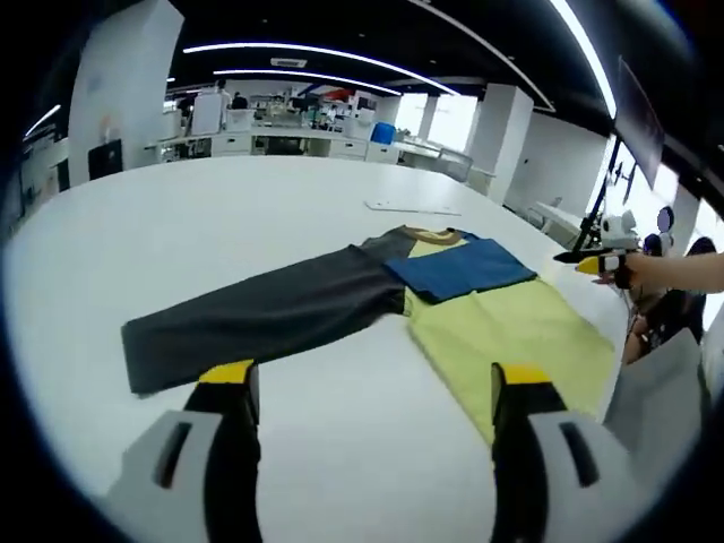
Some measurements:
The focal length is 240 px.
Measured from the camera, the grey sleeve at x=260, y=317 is twenty-one centimetres away.
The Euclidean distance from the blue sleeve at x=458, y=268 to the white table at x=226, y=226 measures thirty-eight centimetres.
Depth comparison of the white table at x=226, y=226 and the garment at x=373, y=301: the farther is the white table.
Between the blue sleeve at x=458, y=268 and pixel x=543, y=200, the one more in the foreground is the blue sleeve at x=458, y=268.
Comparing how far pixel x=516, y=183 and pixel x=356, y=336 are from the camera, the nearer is pixel x=356, y=336.
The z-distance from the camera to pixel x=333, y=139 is two hundred twelve centimetres.
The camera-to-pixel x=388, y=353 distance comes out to twenty-one centimetres.
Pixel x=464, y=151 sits five hundred two centimetres from the camera.
